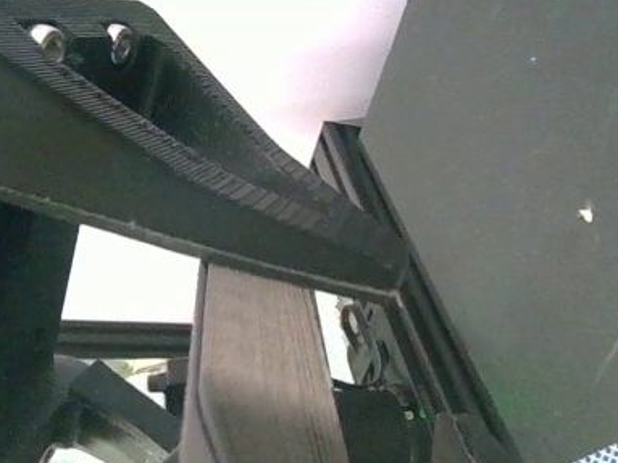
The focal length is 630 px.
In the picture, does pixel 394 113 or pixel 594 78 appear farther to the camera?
pixel 394 113

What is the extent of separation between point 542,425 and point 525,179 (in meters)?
0.117

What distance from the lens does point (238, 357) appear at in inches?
3.04

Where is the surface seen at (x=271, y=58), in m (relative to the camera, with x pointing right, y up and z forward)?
(-0.032, 0.151, 0.554)

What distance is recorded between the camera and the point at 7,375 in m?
0.133

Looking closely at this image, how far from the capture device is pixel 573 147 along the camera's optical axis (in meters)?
0.280

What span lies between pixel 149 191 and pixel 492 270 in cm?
27.3

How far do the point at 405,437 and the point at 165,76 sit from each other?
0.291m

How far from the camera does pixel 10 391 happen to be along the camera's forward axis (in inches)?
5.33

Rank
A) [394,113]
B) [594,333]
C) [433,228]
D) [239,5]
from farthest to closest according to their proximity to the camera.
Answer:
[239,5]
[394,113]
[433,228]
[594,333]

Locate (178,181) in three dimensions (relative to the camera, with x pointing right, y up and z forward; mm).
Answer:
(-18, 7, 86)

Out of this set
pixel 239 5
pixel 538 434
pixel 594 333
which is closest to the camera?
pixel 594 333

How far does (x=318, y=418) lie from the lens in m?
0.076

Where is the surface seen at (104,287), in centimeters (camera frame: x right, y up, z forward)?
(-22.2, -6.1, 69.2)

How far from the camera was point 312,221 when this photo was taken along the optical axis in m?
0.092

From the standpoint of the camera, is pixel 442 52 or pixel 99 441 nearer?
pixel 99 441

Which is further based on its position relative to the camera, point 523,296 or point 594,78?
point 523,296

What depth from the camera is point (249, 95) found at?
57.5 cm

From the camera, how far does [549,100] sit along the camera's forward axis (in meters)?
0.298

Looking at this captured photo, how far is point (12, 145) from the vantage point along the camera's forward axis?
0.277 ft

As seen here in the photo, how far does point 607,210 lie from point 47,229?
0.218 m

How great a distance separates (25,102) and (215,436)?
0.162 ft
